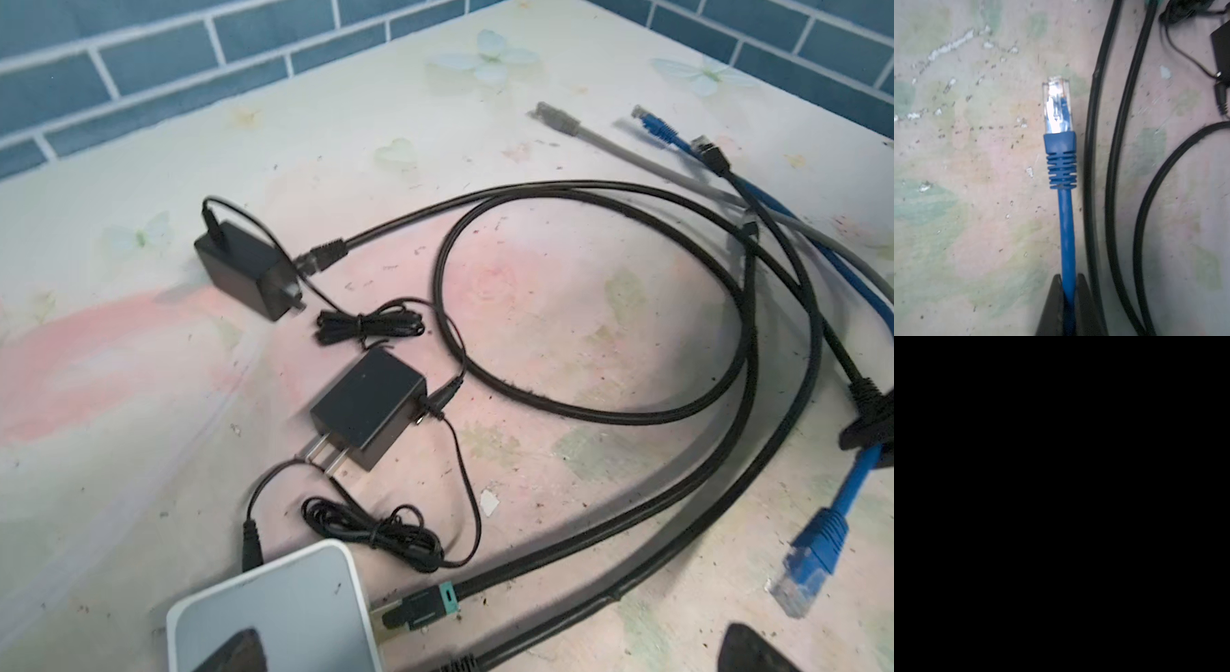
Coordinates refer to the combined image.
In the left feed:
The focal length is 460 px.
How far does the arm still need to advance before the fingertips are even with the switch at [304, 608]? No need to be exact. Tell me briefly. The along-axis distance from the fingertips to the switch at [304, 608] works out to 7 centimeters.
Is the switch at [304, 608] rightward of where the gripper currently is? no
